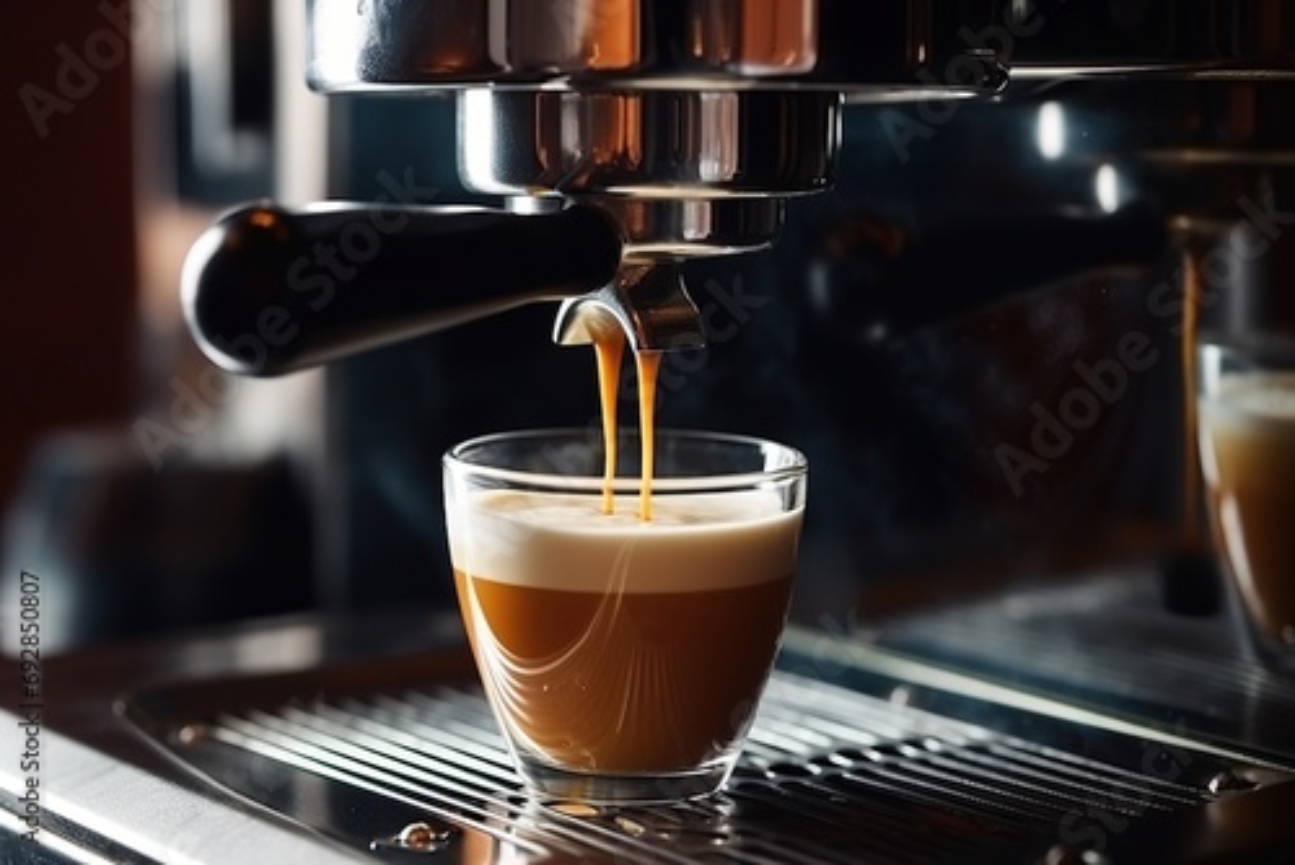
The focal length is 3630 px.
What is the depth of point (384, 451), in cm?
88.0
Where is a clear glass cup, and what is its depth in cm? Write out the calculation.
Position in the image: (622, 602)
Endpoints: (620, 438), (633, 801)
Size in pixels = √((633 - 620)² + (801 - 438)²) = 363 px
True size ≈ 6.8 cm
Depth = focal length × true size / size in pixels = 3630 × 6.8 / 363 = 68.0 cm
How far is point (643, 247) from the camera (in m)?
0.65
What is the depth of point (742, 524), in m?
0.68
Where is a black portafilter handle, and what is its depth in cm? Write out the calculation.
Position in the image: (379, 275)
Endpoints: (187, 301), (617, 244)
Size in pixels = √((617 - 187)² + (301 - 244)²) = 434 px
True size ≈ 7.1 cm
Depth = focal length × true size / size in pixels = 3630 × 7.1 / 434 = 59.4 cm
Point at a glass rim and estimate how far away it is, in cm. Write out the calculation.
Position in the image: (630, 483)
Endpoints: (441, 459), (806, 464)
Size in pixels = √((806 - 441)² + (464 - 459)²) = 365 px
True size ≈ 7.0 cm
Depth = focal length × true size / size in pixels = 3630 × 7.0 / 365 = 69.6 cm
